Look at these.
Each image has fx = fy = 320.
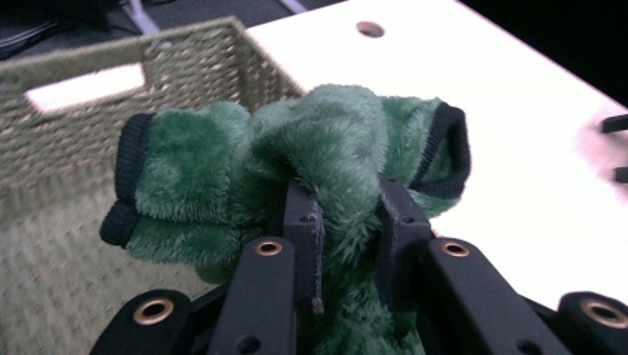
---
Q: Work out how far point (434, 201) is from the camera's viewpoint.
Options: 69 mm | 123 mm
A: 123 mm
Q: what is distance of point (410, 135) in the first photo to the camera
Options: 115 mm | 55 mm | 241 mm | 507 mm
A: 115 mm
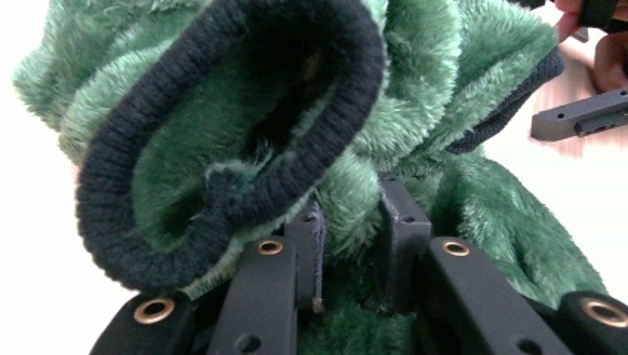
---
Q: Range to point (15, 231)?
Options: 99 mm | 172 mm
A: 99 mm
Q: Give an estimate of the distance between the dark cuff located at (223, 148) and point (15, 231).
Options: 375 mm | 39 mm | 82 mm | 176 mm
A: 82 mm
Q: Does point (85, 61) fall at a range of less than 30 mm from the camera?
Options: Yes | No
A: No
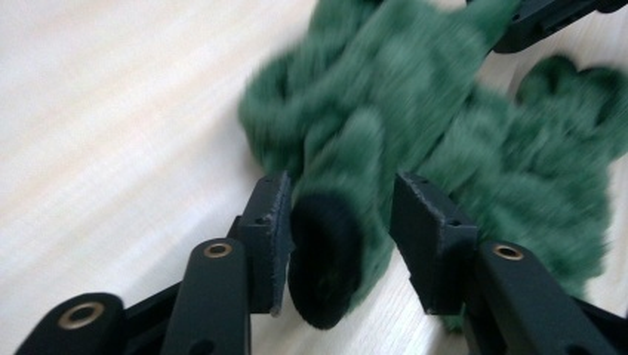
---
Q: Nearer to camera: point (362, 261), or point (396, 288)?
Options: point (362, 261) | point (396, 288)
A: point (362, 261)
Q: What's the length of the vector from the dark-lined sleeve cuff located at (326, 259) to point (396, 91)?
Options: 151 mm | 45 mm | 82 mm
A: 82 mm
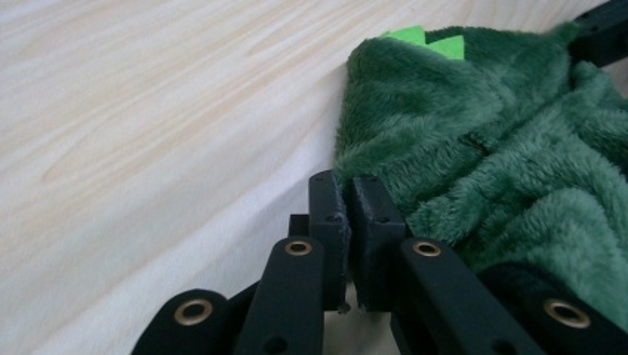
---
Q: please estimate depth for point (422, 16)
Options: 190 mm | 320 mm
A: 190 mm
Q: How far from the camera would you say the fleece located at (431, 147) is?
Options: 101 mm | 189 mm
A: 101 mm
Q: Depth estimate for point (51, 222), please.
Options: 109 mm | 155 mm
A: 109 mm
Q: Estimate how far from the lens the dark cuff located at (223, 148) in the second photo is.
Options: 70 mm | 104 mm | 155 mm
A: 70 mm
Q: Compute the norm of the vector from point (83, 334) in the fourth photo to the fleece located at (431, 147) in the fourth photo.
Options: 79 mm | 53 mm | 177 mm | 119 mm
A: 119 mm
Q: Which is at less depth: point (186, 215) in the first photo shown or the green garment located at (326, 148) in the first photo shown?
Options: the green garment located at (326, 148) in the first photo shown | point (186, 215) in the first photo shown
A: the green garment located at (326, 148) in the first photo shown
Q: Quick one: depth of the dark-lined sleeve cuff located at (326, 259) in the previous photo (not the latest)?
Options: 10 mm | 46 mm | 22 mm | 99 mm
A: 99 mm
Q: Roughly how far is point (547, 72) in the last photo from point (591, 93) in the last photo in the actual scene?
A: 18 mm.
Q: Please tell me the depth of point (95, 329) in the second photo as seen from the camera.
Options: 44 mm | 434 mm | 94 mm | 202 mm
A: 94 mm
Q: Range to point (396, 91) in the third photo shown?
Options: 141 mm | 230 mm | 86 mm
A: 141 mm
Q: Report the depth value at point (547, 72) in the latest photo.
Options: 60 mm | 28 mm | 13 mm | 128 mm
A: 128 mm
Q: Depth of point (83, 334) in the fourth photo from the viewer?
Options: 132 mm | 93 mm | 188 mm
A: 93 mm
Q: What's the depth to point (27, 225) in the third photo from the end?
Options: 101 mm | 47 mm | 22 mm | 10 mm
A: 101 mm
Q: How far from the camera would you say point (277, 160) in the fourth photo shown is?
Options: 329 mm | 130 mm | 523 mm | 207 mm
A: 130 mm
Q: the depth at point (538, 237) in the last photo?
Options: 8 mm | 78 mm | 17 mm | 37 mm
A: 78 mm
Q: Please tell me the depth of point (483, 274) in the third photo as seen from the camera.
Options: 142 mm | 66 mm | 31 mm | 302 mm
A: 66 mm
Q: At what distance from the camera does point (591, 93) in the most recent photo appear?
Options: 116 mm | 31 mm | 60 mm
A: 116 mm
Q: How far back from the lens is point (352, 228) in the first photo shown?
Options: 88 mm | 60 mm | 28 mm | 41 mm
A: 88 mm
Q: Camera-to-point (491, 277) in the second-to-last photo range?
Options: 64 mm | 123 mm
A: 64 mm
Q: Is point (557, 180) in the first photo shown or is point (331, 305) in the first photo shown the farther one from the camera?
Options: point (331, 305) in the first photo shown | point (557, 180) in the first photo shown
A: point (557, 180) in the first photo shown
